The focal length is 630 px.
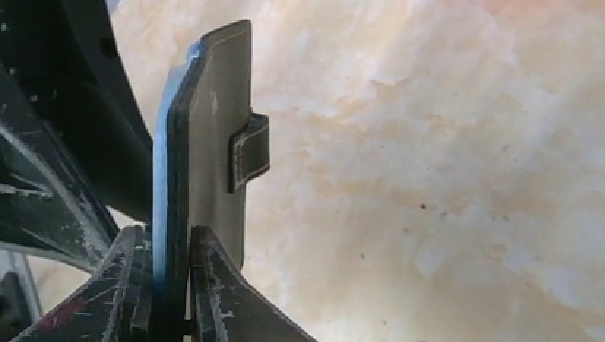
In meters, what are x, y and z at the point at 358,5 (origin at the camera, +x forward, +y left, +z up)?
(0.395, -0.033, 0.102)

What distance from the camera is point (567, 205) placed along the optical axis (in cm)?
26.1

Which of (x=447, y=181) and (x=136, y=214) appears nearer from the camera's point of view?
(x=136, y=214)

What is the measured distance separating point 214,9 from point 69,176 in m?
0.36

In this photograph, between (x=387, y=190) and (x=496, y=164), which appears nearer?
(x=496, y=164)

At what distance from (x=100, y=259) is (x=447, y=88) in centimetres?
19.7

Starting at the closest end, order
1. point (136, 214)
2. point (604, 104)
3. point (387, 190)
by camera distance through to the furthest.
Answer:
1. point (136, 214)
2. point (604, 104)
3. point (387, 190)

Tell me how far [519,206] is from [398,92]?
97 millimetres

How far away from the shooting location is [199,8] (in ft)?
1.80

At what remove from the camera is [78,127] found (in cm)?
23.5

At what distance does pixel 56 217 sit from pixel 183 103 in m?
0.11

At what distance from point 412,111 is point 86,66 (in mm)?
172

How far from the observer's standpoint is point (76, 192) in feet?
0.65

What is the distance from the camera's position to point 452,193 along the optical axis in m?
0.30

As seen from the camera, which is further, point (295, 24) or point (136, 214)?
point (295, 24)

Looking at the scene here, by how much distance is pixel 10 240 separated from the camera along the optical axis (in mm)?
221

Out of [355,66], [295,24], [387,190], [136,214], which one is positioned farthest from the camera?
[295,24]

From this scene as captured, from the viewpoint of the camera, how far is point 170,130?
11.4 centimetres

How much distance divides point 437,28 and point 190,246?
255 millimetres

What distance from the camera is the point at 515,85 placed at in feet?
0.98

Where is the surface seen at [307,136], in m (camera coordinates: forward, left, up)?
(0.381, -0.001, 0.020)

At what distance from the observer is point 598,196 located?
0.26 metres

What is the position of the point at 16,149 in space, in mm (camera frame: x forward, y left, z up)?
(208, 100, 7)
